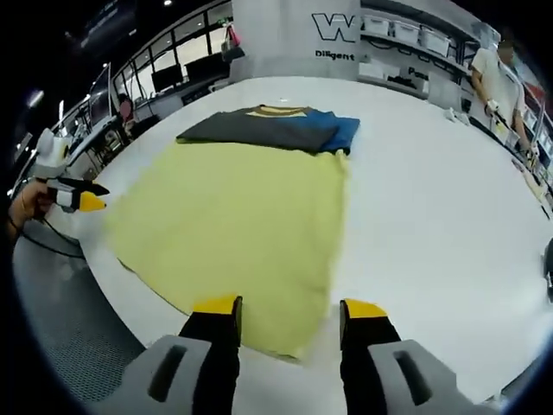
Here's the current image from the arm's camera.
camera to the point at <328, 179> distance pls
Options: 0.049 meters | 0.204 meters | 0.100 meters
0.204 meters
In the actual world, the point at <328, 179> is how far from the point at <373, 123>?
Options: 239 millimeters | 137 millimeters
239 millimeters
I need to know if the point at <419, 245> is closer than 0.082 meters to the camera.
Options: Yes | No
No
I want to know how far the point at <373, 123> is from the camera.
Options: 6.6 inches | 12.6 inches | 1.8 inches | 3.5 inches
12.6 inches
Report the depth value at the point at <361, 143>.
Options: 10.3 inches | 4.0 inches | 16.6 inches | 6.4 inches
10.3 inches
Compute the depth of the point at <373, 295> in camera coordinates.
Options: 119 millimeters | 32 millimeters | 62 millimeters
119 millimeters
